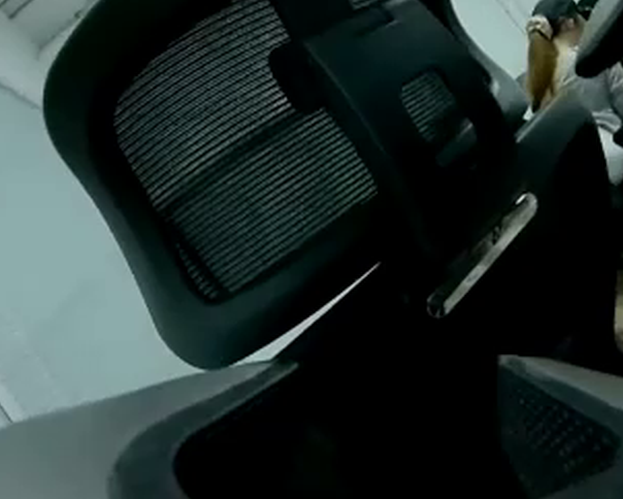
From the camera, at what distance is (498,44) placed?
207.3 cm

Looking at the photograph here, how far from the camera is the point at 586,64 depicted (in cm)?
12.5

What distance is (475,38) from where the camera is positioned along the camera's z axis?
2071 millimetres

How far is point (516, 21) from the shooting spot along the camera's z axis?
2.04 m

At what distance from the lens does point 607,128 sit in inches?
26.07

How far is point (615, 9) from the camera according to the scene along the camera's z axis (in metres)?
0.09

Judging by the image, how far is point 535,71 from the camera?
809mm
